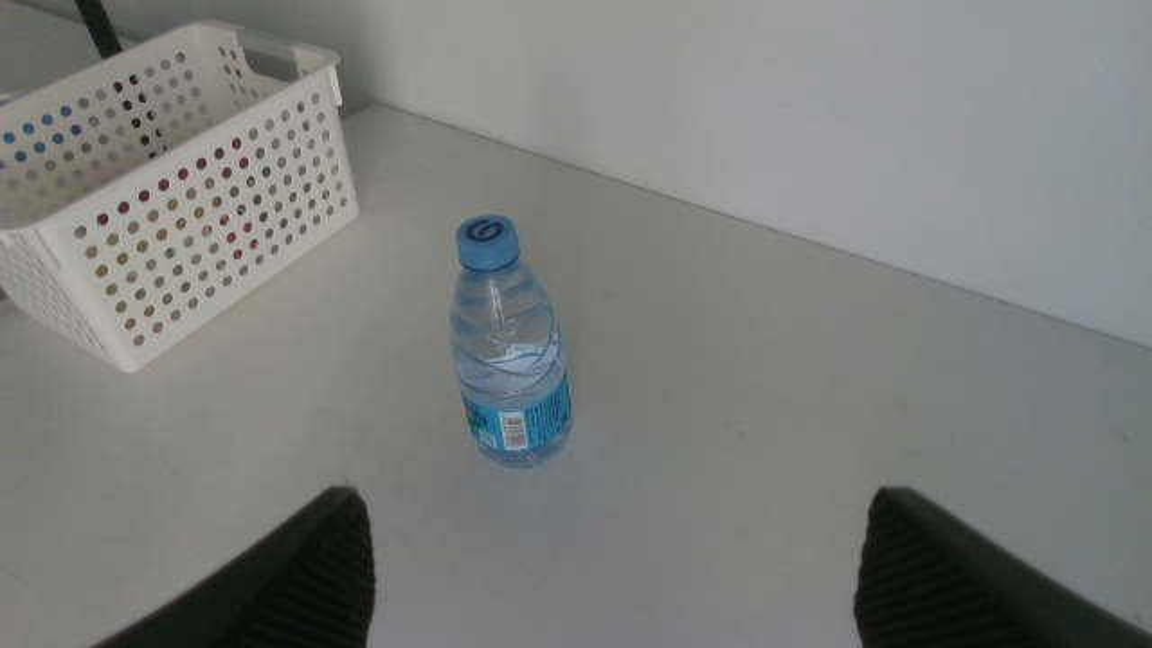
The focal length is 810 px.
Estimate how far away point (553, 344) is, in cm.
45.2
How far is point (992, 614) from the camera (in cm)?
8.4
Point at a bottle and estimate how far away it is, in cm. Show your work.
Position in the image: (510, 360)
Edge pixels: (452, 350), (558, 332)
Size in pixels = sqrt((558 - 452)^2 + (350 - 332)^2) = 108 px
Physical size: about 5.9 cm
Depth = focal length * physical size / size in pixels = 810 * 5.9 / 108 = 44.2 cm
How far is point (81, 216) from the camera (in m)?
0.504
